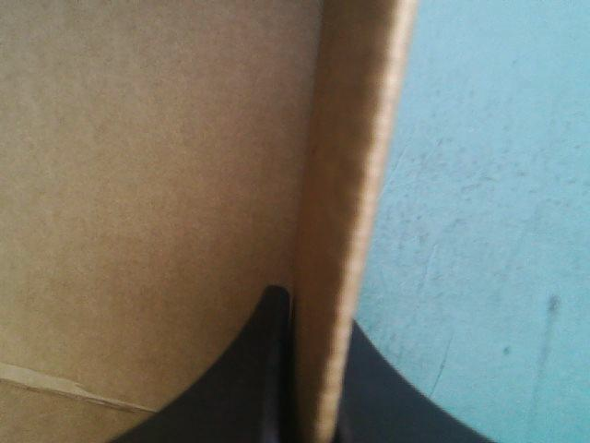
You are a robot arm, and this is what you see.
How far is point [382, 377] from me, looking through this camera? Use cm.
7.8 cm.
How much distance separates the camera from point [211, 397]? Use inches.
2.8 in.
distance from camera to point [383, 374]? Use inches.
3.1 in.
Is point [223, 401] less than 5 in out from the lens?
Yes.
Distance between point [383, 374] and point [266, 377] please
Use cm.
2.0 cm.
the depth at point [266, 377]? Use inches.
3.0 in.
